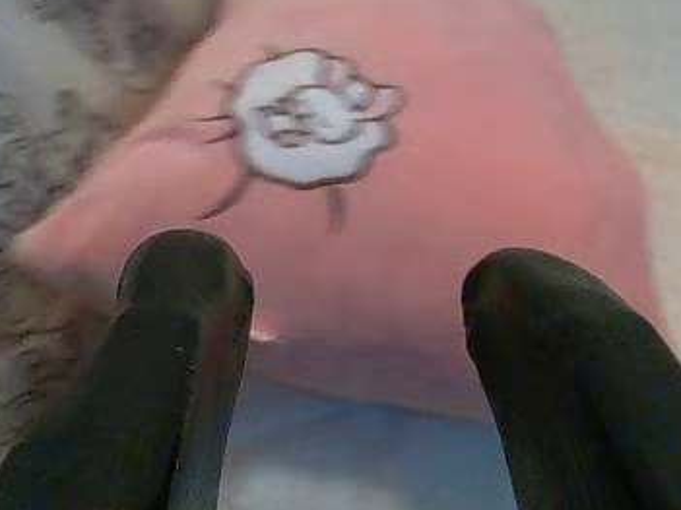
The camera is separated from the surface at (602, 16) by 88.2 centimeters.
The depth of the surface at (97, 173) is 30.7 centimeters.
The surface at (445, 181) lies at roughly 31.2 centimeters from the camera.
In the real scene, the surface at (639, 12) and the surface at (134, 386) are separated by 95.5 centimeters, point to point.
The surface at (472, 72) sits 37.4 centimeters from the camera.
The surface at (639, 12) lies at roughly 90.1 centimeters from the camera.
